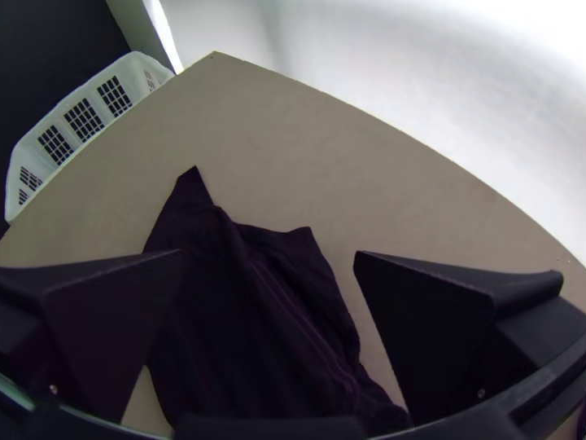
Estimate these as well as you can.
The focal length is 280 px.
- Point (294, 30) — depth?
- 0.443 meters.
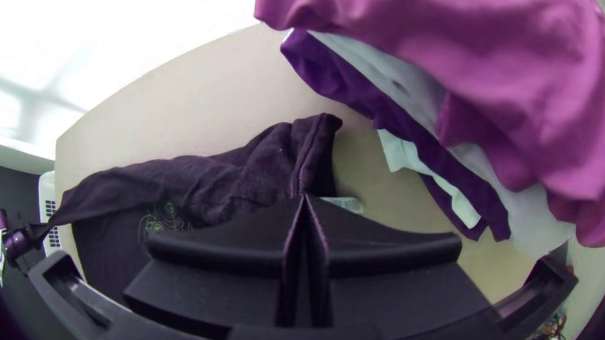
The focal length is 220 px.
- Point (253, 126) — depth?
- 0.266 meters.
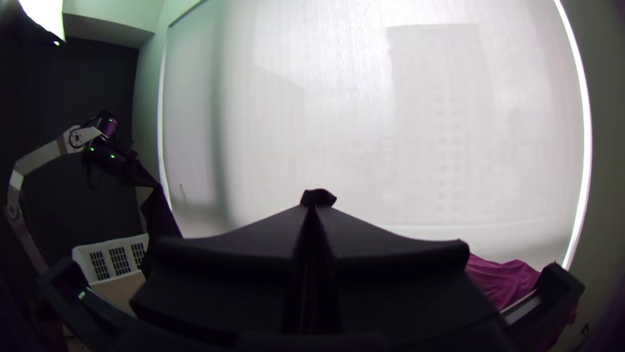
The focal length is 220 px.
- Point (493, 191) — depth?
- 0.459 meters.
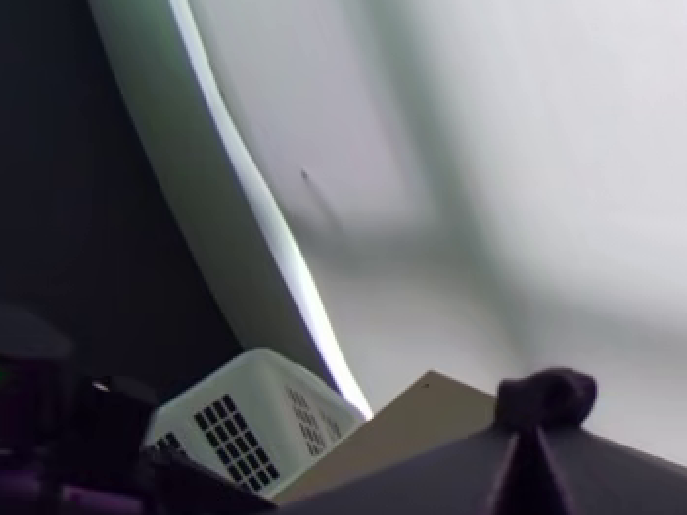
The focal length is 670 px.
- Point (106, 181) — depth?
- 1.595 meters.
